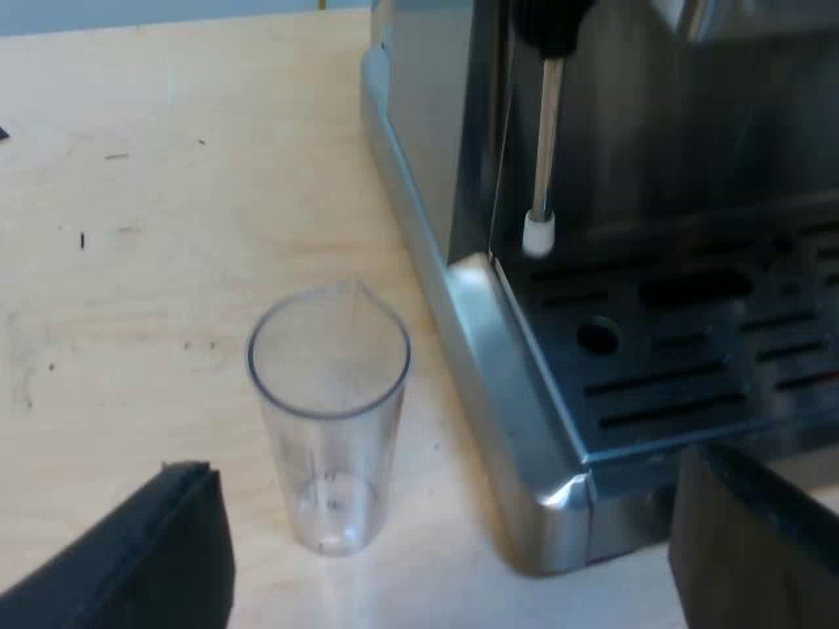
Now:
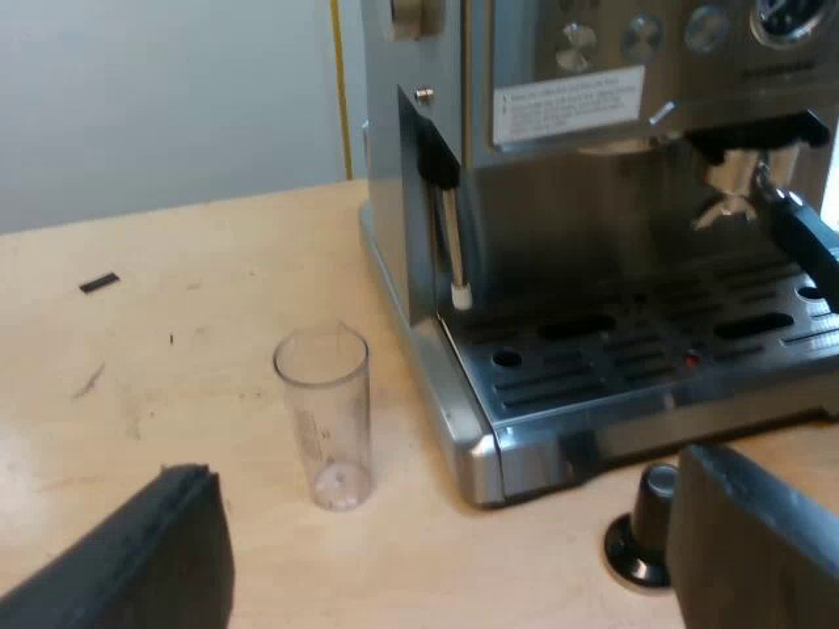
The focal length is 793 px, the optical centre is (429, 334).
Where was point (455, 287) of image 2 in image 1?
[532, 219]
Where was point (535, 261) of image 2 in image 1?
[645, 182]
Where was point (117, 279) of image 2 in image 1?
[6, 138]
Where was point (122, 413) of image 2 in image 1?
[5, 361]
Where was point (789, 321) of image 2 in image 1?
out of view
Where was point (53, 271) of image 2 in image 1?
out of view
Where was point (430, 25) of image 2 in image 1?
out of view
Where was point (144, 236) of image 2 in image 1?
[47, 70]
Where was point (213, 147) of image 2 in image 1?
out of view
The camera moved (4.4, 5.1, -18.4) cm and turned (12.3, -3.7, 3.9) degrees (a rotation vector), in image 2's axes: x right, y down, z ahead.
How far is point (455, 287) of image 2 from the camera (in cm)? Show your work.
Same point in image 1: (532, 219)
Lens distortion: small
Without the rotation = (532, 219) rotated by (-12.3, 3.7, -3.9) degrees = (581, 381)
Disparity in x = 581 - 455 = 126 px
Pixels from centre = 581 - 429 = 152 px
Depth = (focal length * move right - pixels from centre * move ahead) / disparity = (793 * 4.4 - 152 * (-18.4)) / 126 = (3489.2 - (-2796.8)) / 126 = 6286 / 126 = 49.9 cm
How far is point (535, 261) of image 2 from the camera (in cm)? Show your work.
Same point in image 1: (645, 182)
Lens distortion: small
Without the rotation = (645, 182) rotated by (-12.3, 3.7, -3.9) degrees = (691, 337)
Disparity in x = 691 - 535 = 156 px
Pixels from centre = 691 - 429 = 262 px
Depth = (focal length * move right - pixels from centre * move ahead) / disparity = (793 * 4.4 - 262 * (-18.4)) / 156 = (3489.2 - (-4820.8)) / 156 = 8310 / 156 = 53.3 cm
